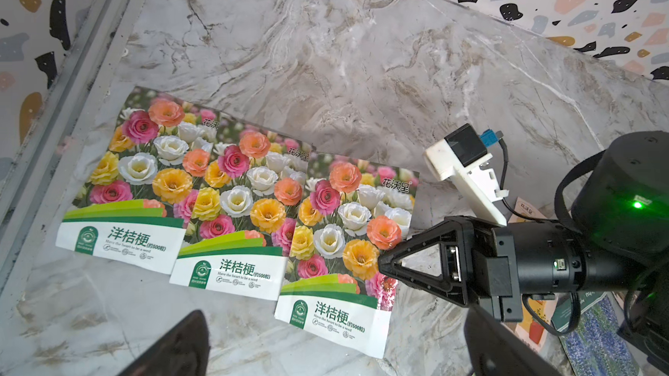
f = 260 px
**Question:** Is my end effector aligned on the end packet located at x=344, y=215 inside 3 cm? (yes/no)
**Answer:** no

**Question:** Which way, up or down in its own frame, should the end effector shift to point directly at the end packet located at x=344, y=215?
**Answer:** Down.

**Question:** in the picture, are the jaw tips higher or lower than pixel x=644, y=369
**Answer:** Higher.

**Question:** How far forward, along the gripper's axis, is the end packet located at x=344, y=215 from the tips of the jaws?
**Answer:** 0.166 m forward.

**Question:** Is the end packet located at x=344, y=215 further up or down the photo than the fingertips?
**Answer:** Up.

